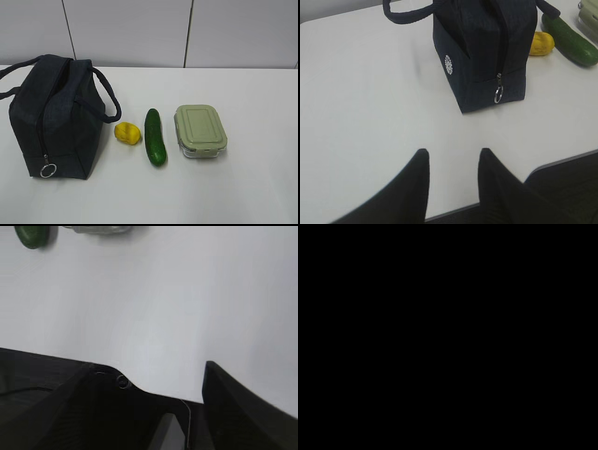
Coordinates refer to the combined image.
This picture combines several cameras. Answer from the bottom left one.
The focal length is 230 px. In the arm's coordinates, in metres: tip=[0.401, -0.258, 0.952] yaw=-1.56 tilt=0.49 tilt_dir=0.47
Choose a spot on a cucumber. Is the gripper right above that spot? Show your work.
Cucumber: pixel (32, 235)
Going straight down, the gripper lands at: (176, 351)
Error right in the picture ≈ -0.195 m
Error up in the picture ≈ 0.156 m
Picture right, in the arm's axes = (cos(yaw), sin(yaw)) = (cos(-1.56), sin(-1.56)) = (0.011, -1.000)
Picture up, in the arm's axes = (-sin(yaw), cos(yaw)) = (1.000, 0.011)
Move = error right · picture right + error up · picture up = -0.195 · (0.011, -1.000) + 0.156 · (1.000, 0.011) = (0.154, 0.197) m
New position = tip + move = (0.401, -0.258) + (0.154, 0.197) = (0.555, -0.061) m
Distance to move = √(0.154² + 0.197²) = 0.250 m
Lined up (within 0.02 m)? 0.250 ≥ 0.02, so no
